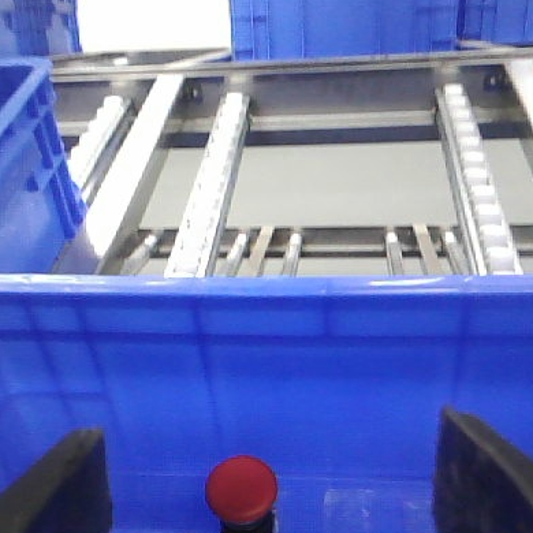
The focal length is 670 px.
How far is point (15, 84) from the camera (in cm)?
64.5
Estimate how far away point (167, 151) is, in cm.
87.7
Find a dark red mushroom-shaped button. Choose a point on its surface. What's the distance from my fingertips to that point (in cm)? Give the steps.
Where the fingertips would meet: at (273, 471), depth ≈ 11.7 cm
Dark red mushroom-shaped button: at (241, 485), depth ≈ 35.7 cm
Ahead = object depth - fingertip depth = 35.7 - 11.7 = 24.0 cm
Right of the fingertips ≈ -1.1 cm
Down from the fingertips ≈ 7.4 cm
Straight-line distance = sqrt(ahead^2 + right^2 + down^2) = sqrt(24.0^2 + (-1.1)^2 + 7.4^2) = 25.1 cm
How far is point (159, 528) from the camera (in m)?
0.423
